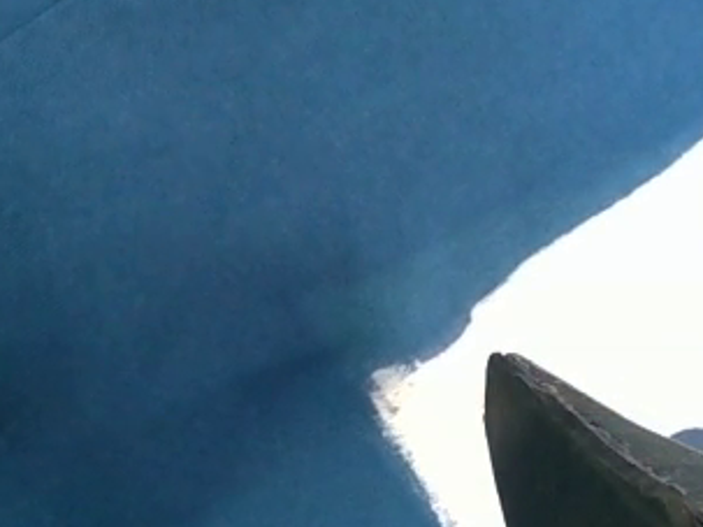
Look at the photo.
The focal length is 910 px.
<question>Where along the depth axis is the spot at pixel (x=235, y=119), counting from the camera? (in millimetres)</question>
<answer>158</answer>
<question>Compute the norm of the vector from the spot at pixel (x=653, y=103) to the spot at pixel (x=493, y=61). (in millimetres)</question>
<answer>39</answer>
<question>Check whether the distance from the camera to the spot at pixel (x=80, y=289) exceeds 200mm. Write 1 for yes and 0 for no.</question>
<answer>0</answer>
<question>What distance separates the spot at pixel (x=493, y=61) from the camera? (in millimetres)</question>
<answer>175</answer>
<question>Work out whether the spot at pixel (x=653, y=103) or the spot at pixel (x=379, y=24) is the more distant one.</question>
<answer>spot at pixel (x=653, y=103)</answer>
